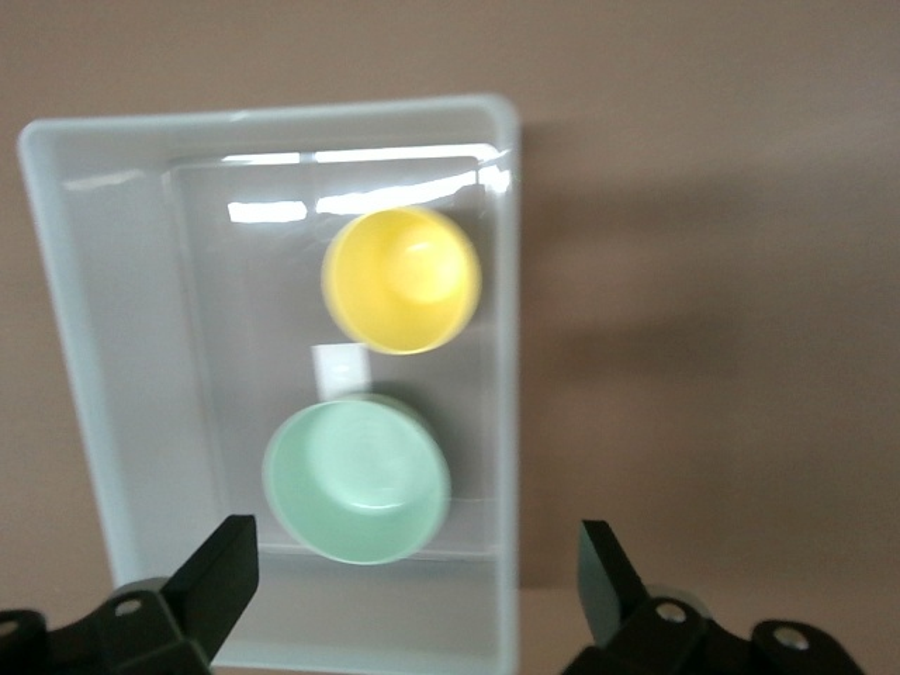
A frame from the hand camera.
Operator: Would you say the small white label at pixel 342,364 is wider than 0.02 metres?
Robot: Yep
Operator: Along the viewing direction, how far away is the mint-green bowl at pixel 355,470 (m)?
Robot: About 0.403 metres
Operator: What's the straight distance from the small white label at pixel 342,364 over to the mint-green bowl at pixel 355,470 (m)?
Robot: About 0.081 metres
